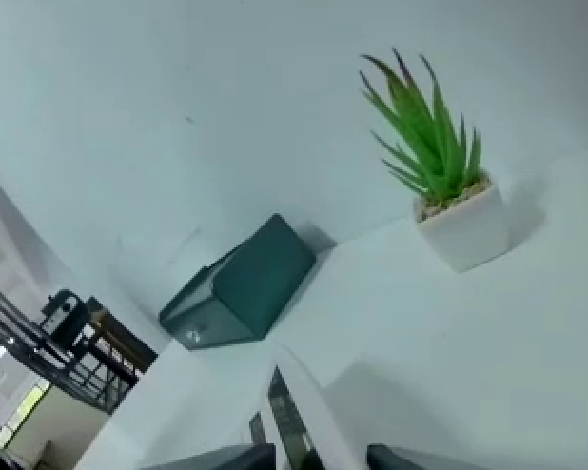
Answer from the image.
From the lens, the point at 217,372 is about 31.9 cm away.
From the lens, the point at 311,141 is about 32.9 cm away.
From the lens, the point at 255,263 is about 33.2 cm away.
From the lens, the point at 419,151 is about 16.5 cm away.
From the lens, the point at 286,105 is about 32.0 cm away.
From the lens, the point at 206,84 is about 35.5 cm away.
